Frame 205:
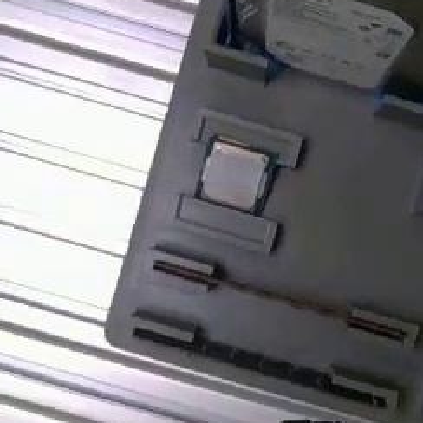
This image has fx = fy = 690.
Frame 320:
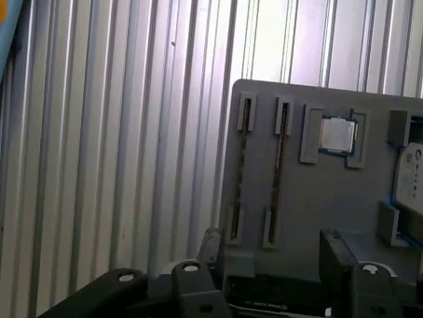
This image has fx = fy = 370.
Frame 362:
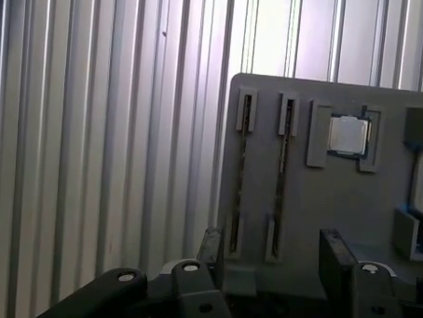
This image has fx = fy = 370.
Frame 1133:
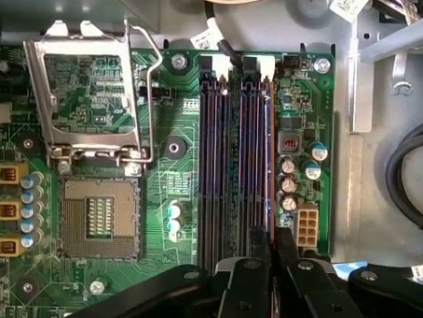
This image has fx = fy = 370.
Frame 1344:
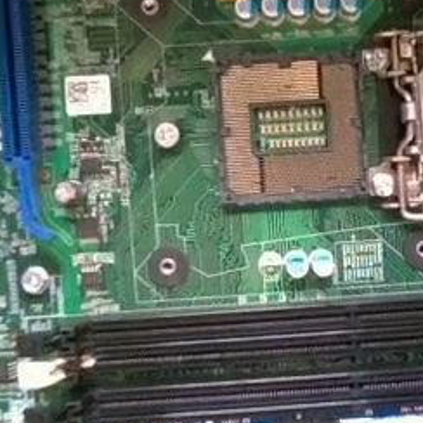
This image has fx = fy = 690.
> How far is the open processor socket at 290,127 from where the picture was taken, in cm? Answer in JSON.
{"value_cm": 19.9}
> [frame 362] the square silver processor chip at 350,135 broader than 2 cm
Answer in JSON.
{"value": true}
